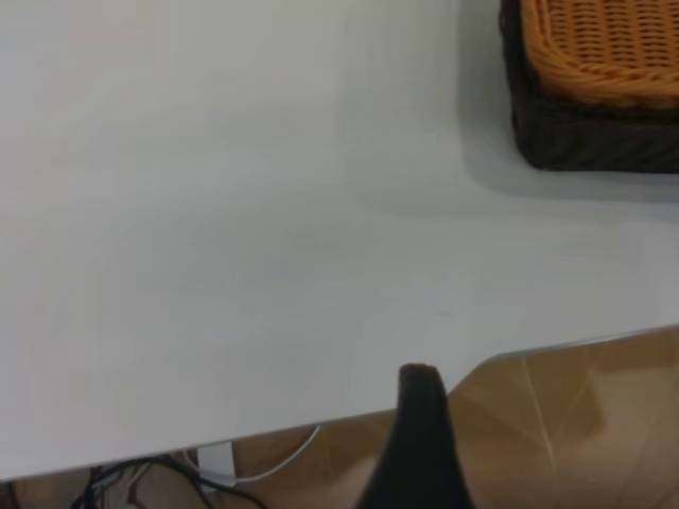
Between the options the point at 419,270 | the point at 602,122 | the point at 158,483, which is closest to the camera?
the point at 602,122

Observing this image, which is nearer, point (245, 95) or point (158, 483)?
point (245, 95)

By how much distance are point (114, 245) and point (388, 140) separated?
228 millimetres

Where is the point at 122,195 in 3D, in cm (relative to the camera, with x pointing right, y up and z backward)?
(-17.3, 5.2, -50.4)

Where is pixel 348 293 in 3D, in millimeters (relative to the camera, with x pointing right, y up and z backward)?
(1, -23, -484)

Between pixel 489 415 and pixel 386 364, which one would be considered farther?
pixel 489 415

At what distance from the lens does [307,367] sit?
466mm

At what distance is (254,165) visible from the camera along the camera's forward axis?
20.27 inches

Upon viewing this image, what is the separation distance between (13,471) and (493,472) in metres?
0.992

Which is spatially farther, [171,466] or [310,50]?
[171,466]

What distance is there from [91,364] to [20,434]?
64 millimetres

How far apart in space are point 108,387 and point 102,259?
9.6 centimetres

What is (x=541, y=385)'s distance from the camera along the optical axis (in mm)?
1316

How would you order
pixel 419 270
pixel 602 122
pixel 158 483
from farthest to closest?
pixel 158 483
pixel 419 270
pixel 602 122

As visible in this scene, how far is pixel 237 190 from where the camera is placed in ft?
1.667

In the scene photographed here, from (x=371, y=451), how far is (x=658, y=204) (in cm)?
81.2

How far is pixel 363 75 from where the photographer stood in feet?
1.784

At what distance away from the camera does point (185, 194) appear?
506mm

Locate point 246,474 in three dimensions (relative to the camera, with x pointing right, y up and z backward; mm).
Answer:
(-181, -385, -1182)

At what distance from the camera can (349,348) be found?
18.54 inches

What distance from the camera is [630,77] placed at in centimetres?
38.7

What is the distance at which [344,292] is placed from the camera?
484mm

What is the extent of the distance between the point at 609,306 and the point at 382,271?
0.557 feet
